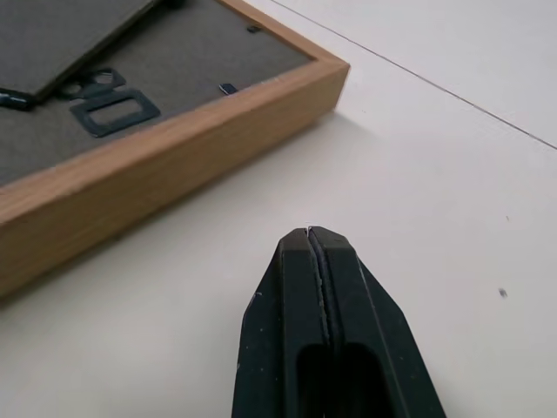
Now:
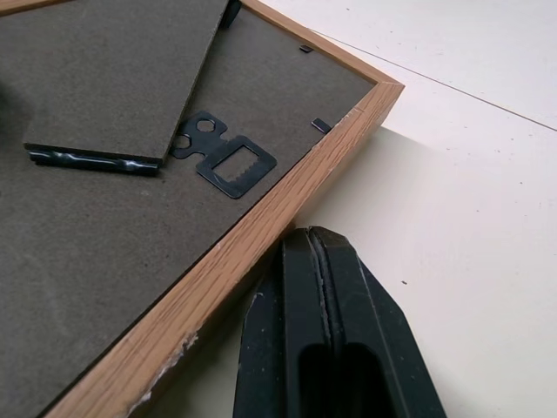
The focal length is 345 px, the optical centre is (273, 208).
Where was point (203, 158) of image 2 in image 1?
[82, 102]
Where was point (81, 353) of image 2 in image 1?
out of view
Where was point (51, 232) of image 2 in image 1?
out of view
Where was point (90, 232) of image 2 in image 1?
out of view
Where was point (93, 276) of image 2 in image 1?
out of view
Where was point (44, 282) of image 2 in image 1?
out of view
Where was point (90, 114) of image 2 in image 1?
out of view
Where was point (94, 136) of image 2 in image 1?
out of view
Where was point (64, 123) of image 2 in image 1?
out of view
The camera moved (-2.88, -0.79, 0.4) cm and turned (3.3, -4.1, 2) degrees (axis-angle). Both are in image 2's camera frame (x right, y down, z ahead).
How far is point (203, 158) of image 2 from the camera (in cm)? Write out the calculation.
Match in image 1: (82, 102)
Lens distortion: small
With the camera's turn undone = (82, 102) rotated by (-3.3, 4.1, -2) degrees = (113, 133)
Parallax in x = 113 − 203 = -90 px
Pixels from centre = 113 − 273 = -160 px
Depth = (focal length × move right − pixels from centre × move ahead) / parallax = (345 × (-2.88) − (-160) × 0.4) / (-90) = (-993.6 − (-64)) / (-90) = -929.6 / (-90) = 10.3 cm
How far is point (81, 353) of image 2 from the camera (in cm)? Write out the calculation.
Match in image 1: out of view, so can't triangulate
Depth by eye ≈ 6.2 cm
